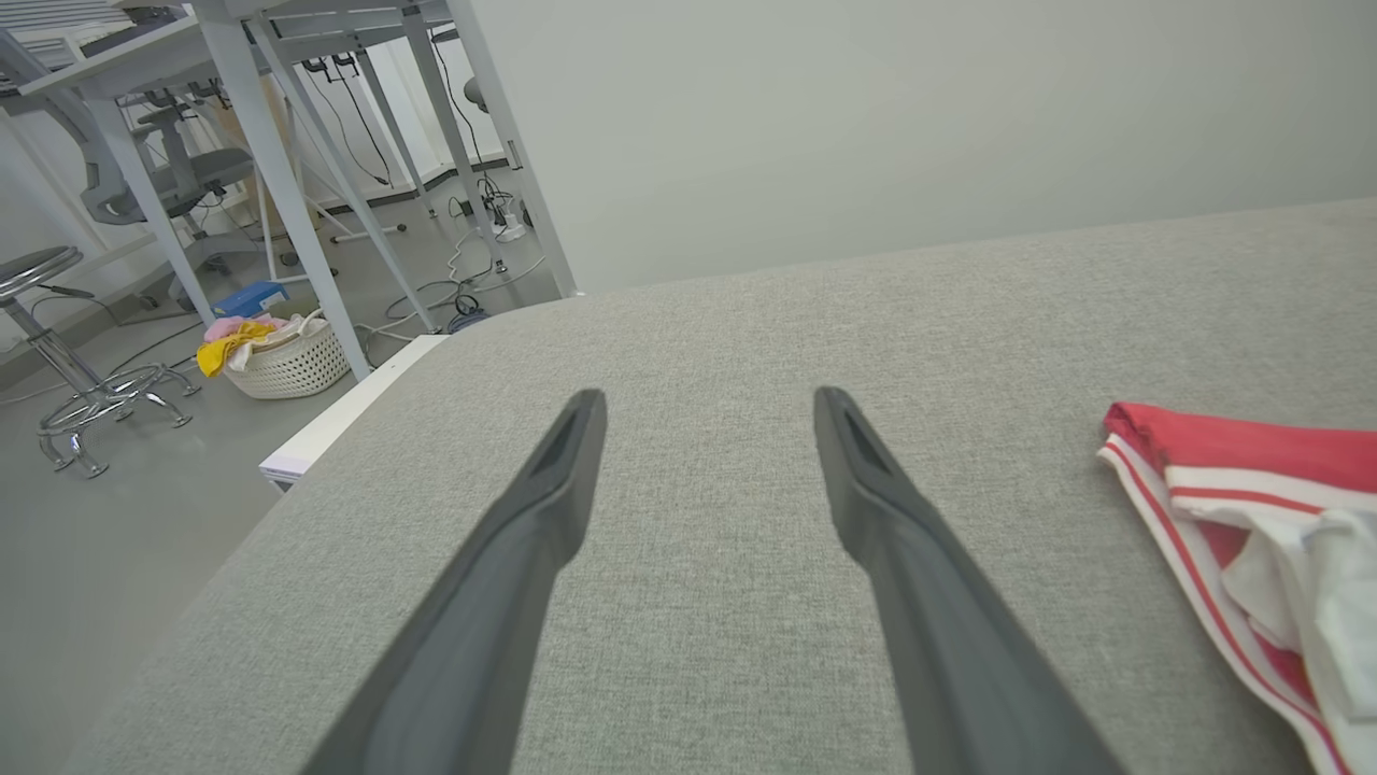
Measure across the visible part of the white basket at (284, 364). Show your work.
Real size ≈ 12.8 cm
Edges: (278, 346), (295, 397)
Size in the image = √((295 - 278)² + (397 - 346)²) = 54 px
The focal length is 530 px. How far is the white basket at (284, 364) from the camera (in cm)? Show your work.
Distance from the camera = focal length × real size / size in the image = 530 × 12.8 / 54 = 125.6 cm
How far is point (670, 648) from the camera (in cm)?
19.0
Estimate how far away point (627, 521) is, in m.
0.240
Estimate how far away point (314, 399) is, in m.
1.271
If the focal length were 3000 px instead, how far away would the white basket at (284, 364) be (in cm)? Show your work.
Distance from the camera = focal length × real size / size in the image = 3000 × 12.8 / 54 = 711.1 cm
